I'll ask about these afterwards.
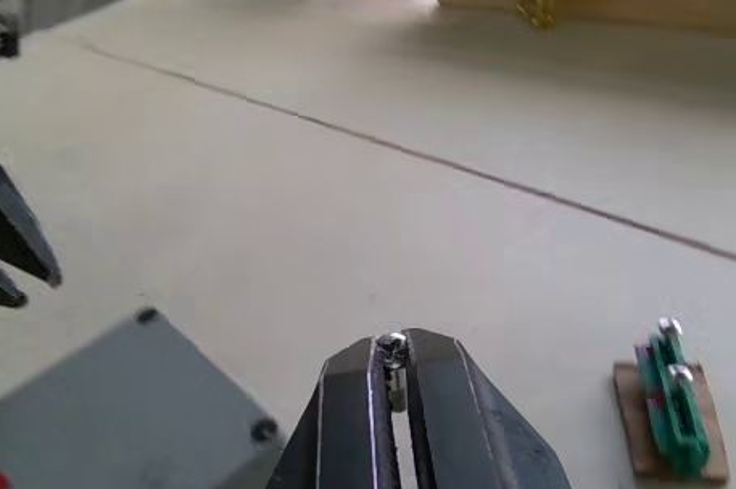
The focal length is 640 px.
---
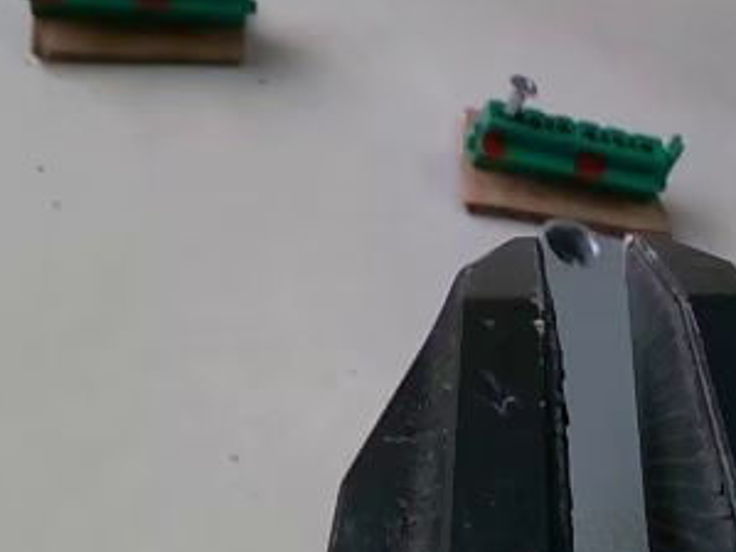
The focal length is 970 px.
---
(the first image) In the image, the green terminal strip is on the right.
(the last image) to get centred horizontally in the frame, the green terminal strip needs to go left.
